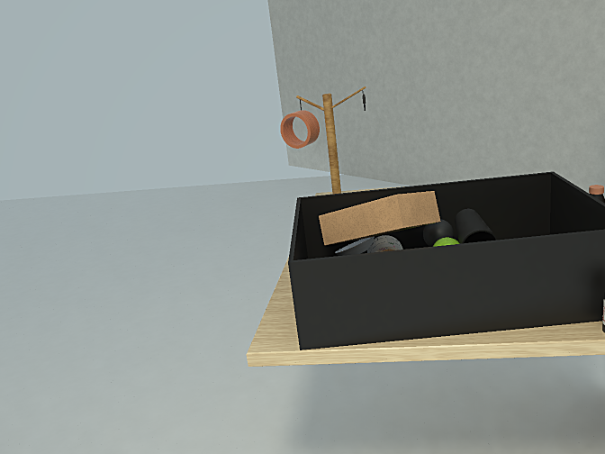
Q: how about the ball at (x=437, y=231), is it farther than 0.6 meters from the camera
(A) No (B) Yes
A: (B) Yes
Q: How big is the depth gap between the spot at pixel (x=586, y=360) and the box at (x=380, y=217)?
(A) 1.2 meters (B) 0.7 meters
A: (A) 1.2 meters
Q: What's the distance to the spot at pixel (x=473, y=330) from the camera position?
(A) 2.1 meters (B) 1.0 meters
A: (B) 1.0 meters
